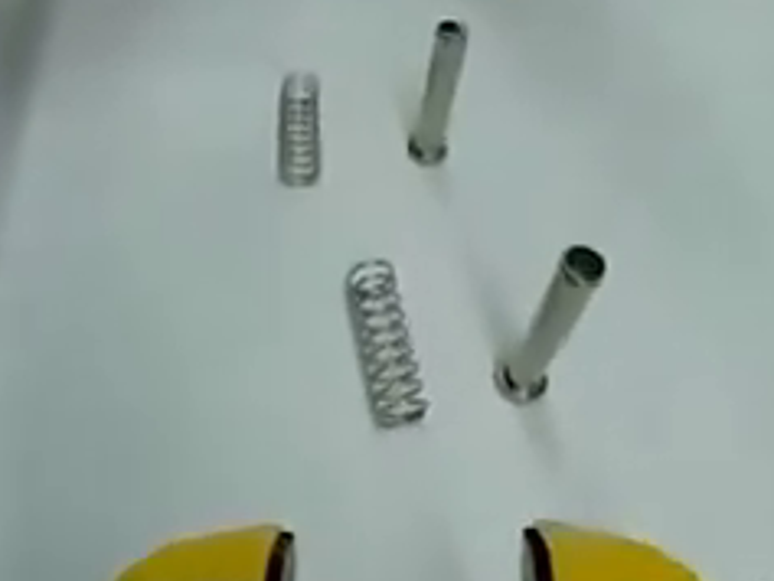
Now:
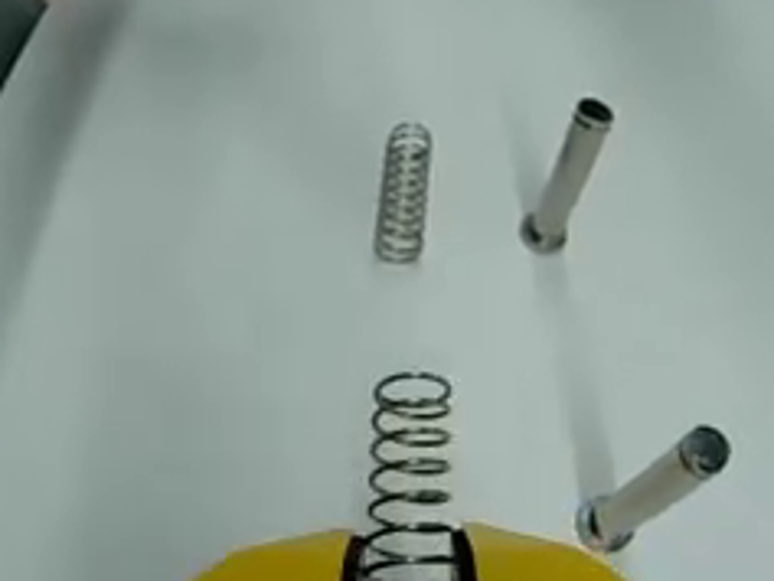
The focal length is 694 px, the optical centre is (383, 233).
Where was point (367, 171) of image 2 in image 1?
[265, 117]
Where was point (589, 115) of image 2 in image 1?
[448, 32]
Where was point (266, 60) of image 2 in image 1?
[164, 42]
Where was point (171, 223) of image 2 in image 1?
[96, 179]
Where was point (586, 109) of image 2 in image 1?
[445, 28]
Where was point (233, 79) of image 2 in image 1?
[137, 60]
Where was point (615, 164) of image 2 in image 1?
[489, 96]
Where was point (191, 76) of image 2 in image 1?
[98, 62]
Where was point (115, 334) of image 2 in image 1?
[58, 273]
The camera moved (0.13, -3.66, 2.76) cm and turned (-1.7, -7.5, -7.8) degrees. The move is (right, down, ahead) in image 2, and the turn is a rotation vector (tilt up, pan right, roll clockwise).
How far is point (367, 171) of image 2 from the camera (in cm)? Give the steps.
Same point in image 1: (265, 117)
Lens distortion: small
With the camera's turn undone = (265, 117) rotated by (1.7, 7.5, 7.8) degrees = (374, 89)
Disparity in y = 89 - 171 = -82 px
Pixels from centre = 89 - 233 = -144 px
Depth = (focal length * move down - pixels from centre * move ahead) / disparity = (694 * (-3.66) - (-144) * 2.76) / (-82) = (-2540.04 - (-397.44)) / (-82) = -2142.6 / (-82) = 26.1 cm
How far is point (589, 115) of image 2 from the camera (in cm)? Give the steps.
Same point in image 1: (448, 32)
Lens distortion: too large to triangulate
Depth by eye ≈ 20.0 cm
